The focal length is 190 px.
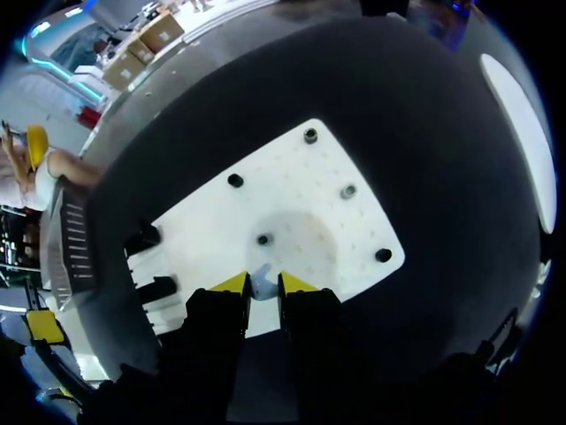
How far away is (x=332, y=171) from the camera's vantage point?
15.3 cm

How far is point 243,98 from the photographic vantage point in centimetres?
20.0

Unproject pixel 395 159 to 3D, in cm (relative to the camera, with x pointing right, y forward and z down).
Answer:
(11.7, 14.4, -4.4)

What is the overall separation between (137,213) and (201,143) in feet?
0.438

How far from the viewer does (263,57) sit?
0.209 m

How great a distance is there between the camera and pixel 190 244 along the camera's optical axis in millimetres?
176

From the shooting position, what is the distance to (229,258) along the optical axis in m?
0.163

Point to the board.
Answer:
(300,191)

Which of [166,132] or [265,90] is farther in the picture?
[166,132]

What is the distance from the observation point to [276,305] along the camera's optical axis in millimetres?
146

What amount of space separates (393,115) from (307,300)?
194 millimetres

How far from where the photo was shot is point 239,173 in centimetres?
17.5

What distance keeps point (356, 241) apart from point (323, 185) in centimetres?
5.4

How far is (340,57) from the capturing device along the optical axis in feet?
0.586

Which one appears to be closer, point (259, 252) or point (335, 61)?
point (259, 252)

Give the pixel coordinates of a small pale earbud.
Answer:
[260, 274]

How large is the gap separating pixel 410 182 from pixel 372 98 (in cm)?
10.1

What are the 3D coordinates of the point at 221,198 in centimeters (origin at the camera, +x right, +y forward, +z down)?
(-4.8, 17.5, -0.7)

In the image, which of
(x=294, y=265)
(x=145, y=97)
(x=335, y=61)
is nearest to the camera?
(x=294, y=265)
